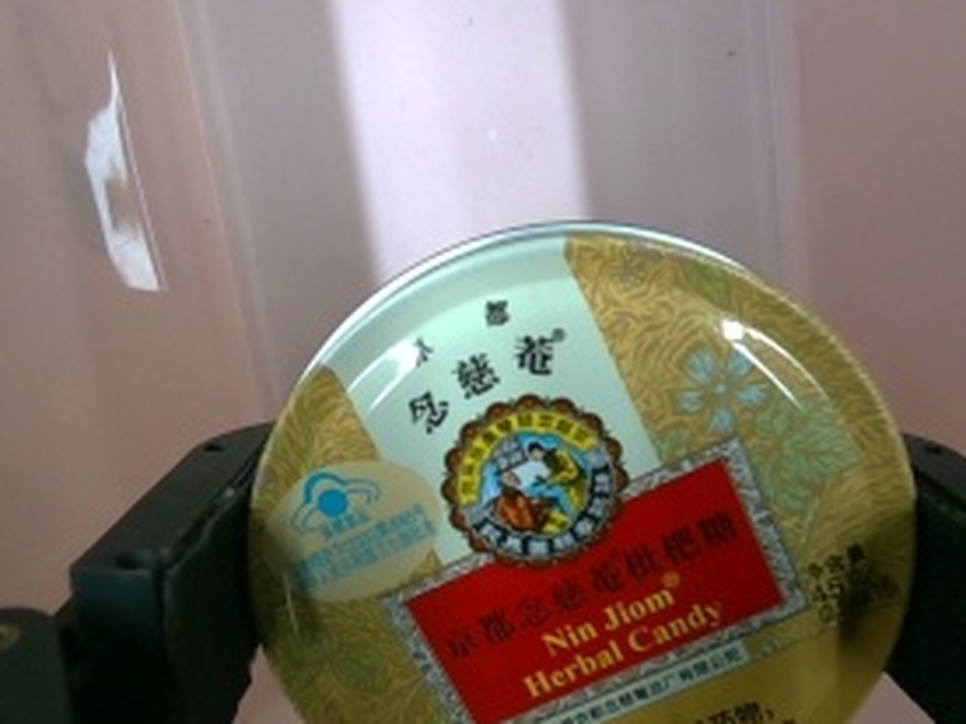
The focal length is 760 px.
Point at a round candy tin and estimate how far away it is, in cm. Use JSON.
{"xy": [586, 526], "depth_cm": 6.8}
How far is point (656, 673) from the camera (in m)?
0.072
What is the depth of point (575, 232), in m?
0.065
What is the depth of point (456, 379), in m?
0.065
